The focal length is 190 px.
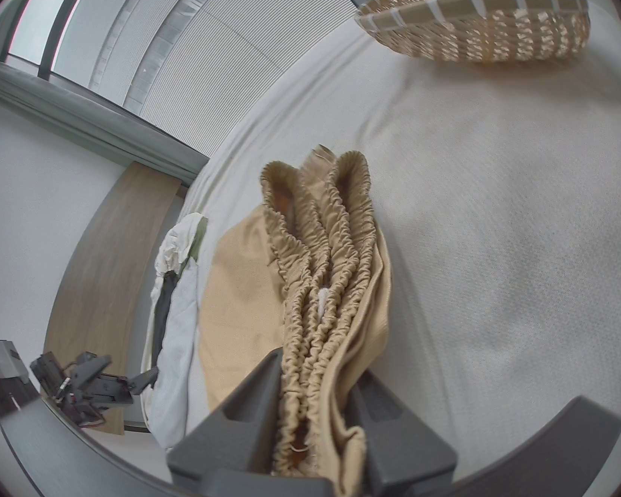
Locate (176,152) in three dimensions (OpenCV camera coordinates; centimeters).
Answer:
(-87.4, -62.3, 103.7)

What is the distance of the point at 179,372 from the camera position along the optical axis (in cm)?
28.8

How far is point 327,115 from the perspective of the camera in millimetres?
239

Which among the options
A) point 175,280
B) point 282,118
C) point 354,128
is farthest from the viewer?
point 175,280

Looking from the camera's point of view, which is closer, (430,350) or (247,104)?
(430,350)

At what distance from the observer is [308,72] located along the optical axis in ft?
1.345

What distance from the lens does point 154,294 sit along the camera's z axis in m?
0.504

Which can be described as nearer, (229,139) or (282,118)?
(282,118)

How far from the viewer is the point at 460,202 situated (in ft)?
0.314

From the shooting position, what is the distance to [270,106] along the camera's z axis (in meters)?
0.497

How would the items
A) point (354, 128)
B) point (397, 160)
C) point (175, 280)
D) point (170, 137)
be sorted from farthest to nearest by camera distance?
point (170, 137) → point (175, 280) → point (354, 128) → point (397, 160)

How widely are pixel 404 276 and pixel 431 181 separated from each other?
0.066 meters

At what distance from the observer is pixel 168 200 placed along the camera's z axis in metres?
1.078

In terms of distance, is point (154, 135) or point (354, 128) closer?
point (354, 128)

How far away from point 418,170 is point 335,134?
0.417ft

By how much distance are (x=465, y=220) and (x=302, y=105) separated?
0.360m

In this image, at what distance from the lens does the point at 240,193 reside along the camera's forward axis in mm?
366

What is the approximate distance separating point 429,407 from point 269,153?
396mm

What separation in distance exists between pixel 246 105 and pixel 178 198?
30.38 inches

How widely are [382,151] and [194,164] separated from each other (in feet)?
4.541

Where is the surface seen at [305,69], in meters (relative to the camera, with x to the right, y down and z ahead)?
(-0.015, -0.536, 0.455)

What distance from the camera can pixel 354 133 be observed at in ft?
0.604

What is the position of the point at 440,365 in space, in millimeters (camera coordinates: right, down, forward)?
(66, 60, 79)
